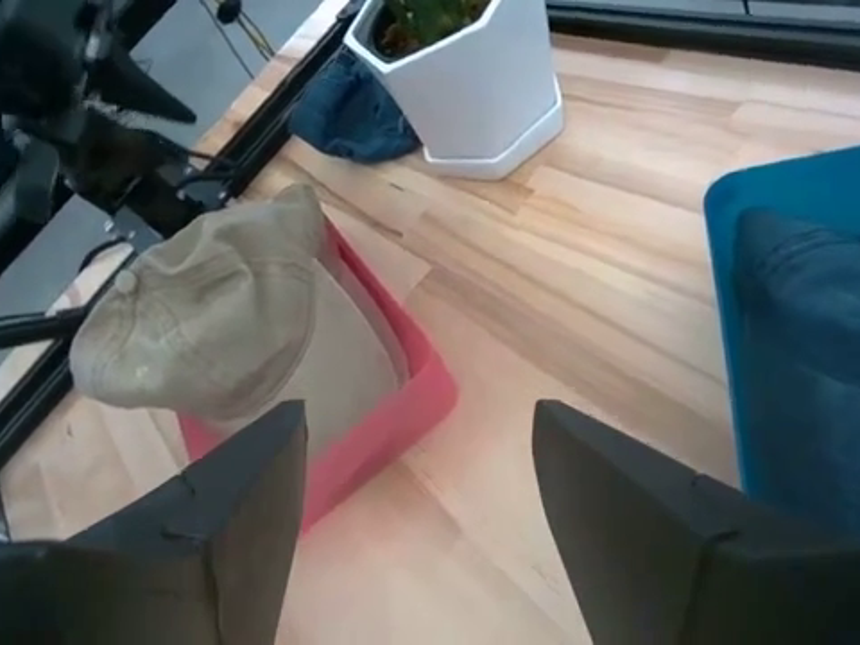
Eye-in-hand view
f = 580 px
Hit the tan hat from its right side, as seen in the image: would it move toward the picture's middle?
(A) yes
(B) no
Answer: B
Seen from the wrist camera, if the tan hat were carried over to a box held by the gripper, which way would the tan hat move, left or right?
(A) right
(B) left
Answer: A
